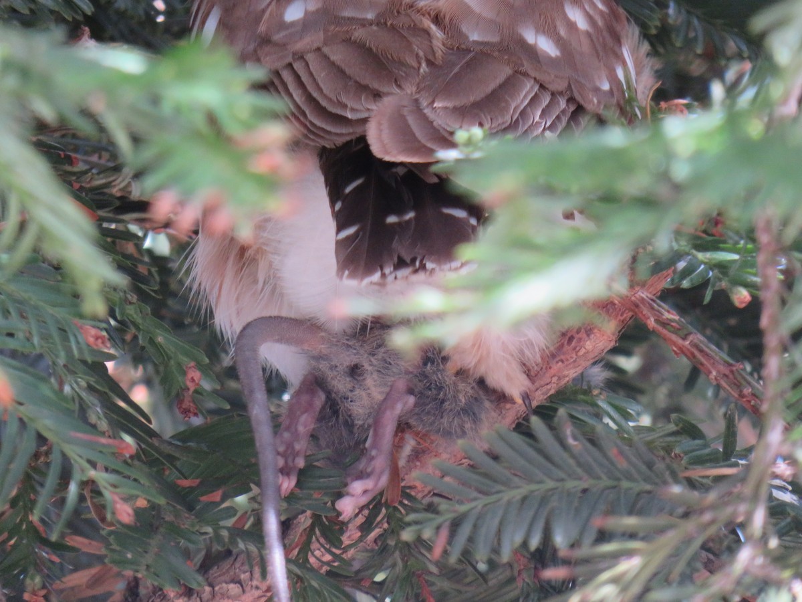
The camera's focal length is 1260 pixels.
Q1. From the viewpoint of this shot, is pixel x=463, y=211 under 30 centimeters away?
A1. yes

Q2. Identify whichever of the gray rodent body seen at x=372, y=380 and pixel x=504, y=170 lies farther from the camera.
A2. the gray rodent body seen at x=372, y=380

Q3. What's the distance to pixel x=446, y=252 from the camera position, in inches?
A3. 8.2 inches

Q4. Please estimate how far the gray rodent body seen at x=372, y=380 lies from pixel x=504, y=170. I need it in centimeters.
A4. 12.0 centimeters

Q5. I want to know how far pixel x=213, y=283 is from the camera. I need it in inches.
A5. 10.5 inches

